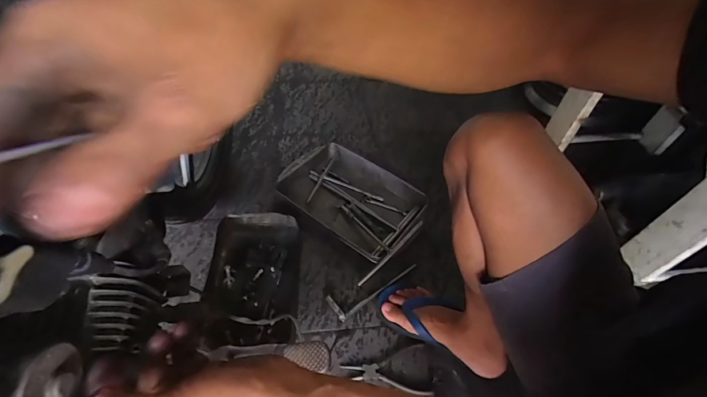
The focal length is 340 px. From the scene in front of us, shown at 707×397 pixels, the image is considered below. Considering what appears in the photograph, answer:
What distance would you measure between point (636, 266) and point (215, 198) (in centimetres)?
96.9

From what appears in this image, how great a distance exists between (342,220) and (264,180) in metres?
0.255

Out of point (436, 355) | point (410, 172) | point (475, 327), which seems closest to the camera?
point (475, 327)

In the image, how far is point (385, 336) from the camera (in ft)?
2.168

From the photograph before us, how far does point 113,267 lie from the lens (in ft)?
0.954

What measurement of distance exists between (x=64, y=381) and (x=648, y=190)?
107.4 cm

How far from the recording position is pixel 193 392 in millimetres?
187

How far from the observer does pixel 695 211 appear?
2.066ft

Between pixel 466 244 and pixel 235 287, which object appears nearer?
pixel 466 244

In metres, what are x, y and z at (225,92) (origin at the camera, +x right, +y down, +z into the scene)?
(-0.050, -0.041, 0.131)

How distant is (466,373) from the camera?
2.052ft

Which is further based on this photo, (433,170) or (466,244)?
(433,170)

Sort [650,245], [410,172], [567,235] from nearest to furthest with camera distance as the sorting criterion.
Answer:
[567,235] < [650,245] < [410,172]

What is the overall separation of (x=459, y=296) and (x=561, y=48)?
1.914 feet

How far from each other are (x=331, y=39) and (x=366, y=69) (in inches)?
1.56

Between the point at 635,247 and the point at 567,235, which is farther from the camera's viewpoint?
the point at 635,247

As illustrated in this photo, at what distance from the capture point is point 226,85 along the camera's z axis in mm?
131

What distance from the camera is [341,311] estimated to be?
26.54 inches

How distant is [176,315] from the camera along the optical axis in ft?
1.287

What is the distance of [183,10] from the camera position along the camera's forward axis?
0.122m

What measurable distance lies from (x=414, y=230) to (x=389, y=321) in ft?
0.622

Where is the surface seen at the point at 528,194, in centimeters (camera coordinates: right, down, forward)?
(19.2, -0.5, 37.0)

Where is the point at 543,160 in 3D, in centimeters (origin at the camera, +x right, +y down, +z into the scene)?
(20.3, -4.1, 36.1)
